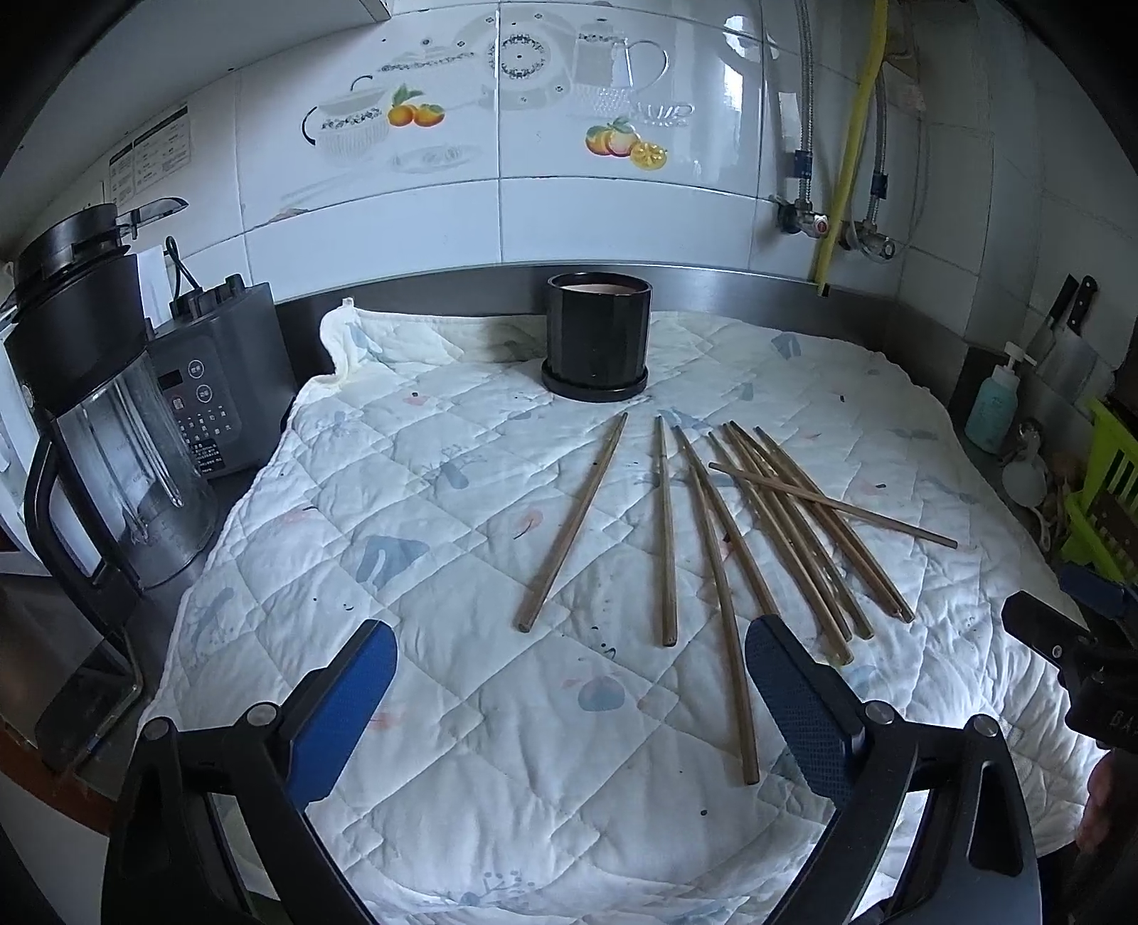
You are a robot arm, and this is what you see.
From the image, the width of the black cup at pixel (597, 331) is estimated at 98 millimeters.
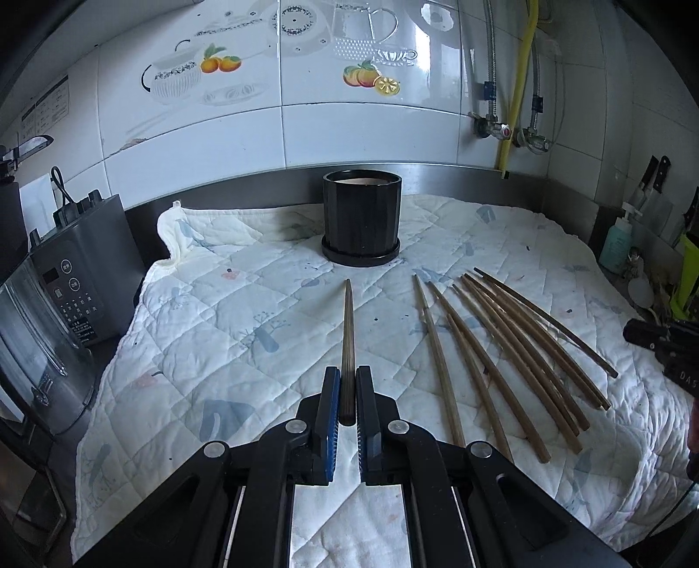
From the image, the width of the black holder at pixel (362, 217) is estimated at 99 millimeters.
